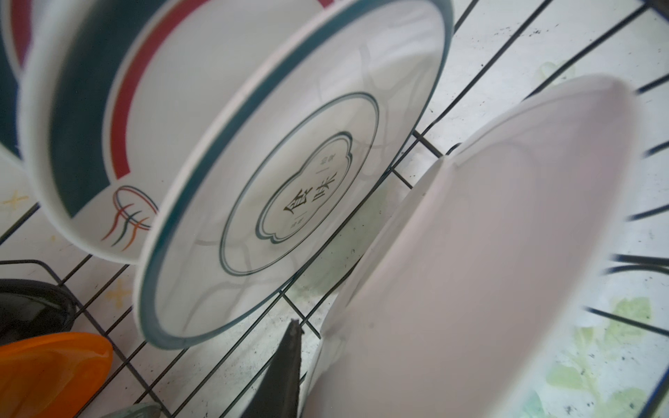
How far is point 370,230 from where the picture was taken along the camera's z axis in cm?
21.5

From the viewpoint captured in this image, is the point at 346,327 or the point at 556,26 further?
the point at 556,26

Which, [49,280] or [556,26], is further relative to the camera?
[556,26]

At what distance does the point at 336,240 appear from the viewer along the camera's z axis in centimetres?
21.4

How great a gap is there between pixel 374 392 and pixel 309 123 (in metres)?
0.07

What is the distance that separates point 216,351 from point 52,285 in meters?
0.12

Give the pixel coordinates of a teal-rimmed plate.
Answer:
[289,181]

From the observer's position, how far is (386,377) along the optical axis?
0.07 metres

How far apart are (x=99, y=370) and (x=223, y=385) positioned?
0.289ft

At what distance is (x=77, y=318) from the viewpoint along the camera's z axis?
206 mm

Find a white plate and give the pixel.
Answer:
[470, 271]

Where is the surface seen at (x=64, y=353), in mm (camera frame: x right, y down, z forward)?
(-162, 88, 146)

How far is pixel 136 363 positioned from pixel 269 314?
11.9 cm

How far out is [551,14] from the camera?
0.24 metres

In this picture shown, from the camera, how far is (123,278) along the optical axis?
211mm

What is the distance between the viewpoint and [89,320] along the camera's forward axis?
0.21m

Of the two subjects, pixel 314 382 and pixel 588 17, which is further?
pixel 588 17

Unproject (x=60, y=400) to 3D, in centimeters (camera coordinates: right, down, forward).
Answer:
(-17.9, 12.6, 15.9)

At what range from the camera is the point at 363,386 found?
6.6cm
